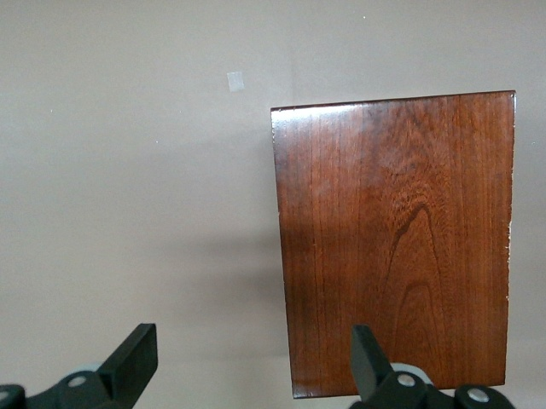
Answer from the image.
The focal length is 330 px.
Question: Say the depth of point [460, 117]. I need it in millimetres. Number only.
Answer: 343

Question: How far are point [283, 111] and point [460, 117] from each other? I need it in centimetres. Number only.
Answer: 18.5

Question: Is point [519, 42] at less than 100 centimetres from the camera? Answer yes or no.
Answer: yes

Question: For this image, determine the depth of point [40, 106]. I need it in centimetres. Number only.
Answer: 54.7

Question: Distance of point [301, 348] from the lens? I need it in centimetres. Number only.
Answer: 38.4

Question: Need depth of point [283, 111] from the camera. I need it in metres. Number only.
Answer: 0.344

